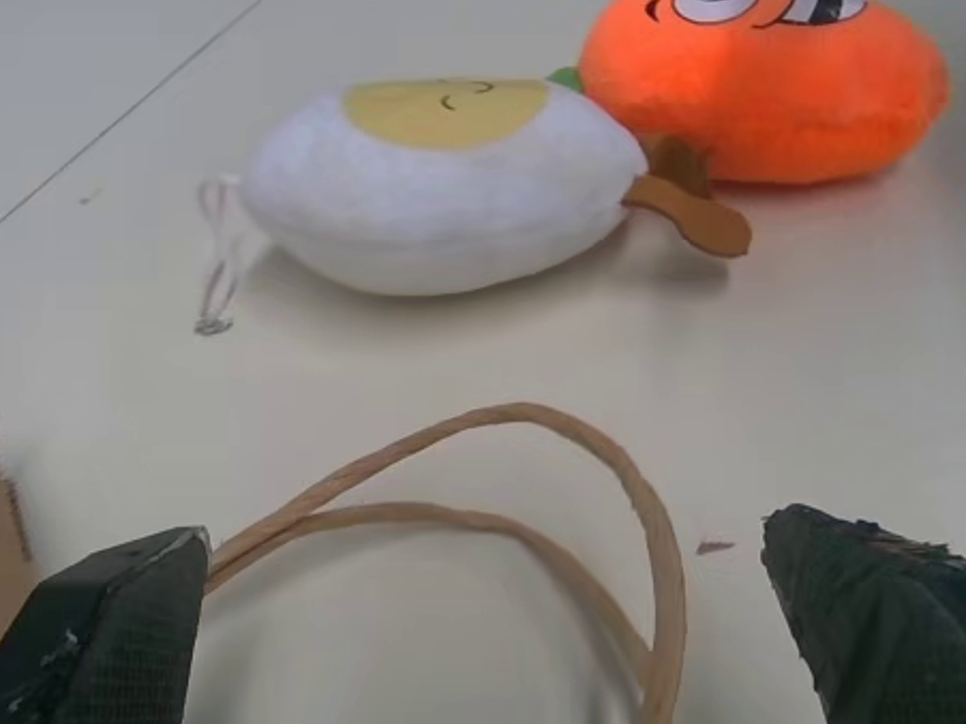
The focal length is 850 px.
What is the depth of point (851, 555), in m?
0.08
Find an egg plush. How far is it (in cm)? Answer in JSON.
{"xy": [420, 185], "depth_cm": 18.4}
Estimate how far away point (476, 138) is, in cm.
18.4
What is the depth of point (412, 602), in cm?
15.4
